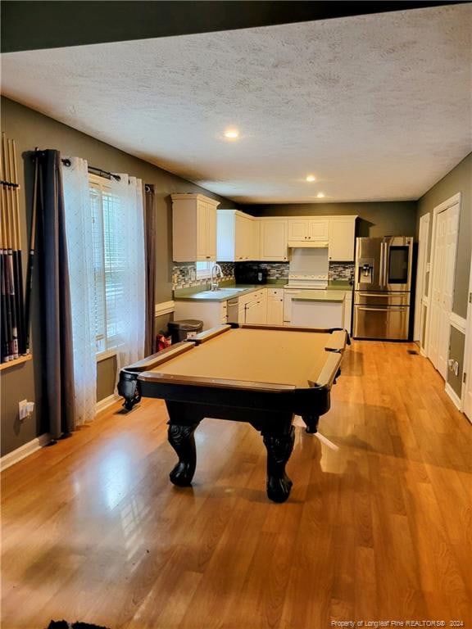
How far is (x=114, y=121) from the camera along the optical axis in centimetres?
308

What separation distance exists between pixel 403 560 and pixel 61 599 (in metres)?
1.51

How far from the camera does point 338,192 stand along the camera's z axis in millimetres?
6457

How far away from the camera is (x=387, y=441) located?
3195 mm

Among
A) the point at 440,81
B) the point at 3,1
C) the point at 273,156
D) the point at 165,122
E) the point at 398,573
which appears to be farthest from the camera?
the point at 273,156

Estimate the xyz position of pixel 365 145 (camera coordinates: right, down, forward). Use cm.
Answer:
(113, -148, 365)

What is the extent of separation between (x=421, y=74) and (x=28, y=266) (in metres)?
2.66

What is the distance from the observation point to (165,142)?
3.67 metres

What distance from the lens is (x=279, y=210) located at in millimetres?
8055

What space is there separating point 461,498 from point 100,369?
2.94 meters

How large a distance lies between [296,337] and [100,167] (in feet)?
7.33

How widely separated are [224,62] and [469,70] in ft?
4.21

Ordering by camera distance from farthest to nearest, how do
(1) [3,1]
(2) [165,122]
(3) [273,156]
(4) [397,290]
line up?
(4) [397,290] → (3) [273,156] → (2) [165,122] → (1) [3,1]

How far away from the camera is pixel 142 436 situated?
129 inches

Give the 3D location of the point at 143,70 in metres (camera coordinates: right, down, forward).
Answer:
(-0.49, -1.29, 2.20)

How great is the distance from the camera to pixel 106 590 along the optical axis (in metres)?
1.76

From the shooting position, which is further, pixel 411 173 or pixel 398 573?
pixel 411 173

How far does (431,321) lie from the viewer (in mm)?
5668

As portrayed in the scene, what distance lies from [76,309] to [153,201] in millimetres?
1643

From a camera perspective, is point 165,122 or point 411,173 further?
point 411,173

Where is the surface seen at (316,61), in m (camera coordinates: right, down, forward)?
(0.40, -1.26, 2.07)

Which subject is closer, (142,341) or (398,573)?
(398,573)

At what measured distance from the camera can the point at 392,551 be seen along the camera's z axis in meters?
2.01
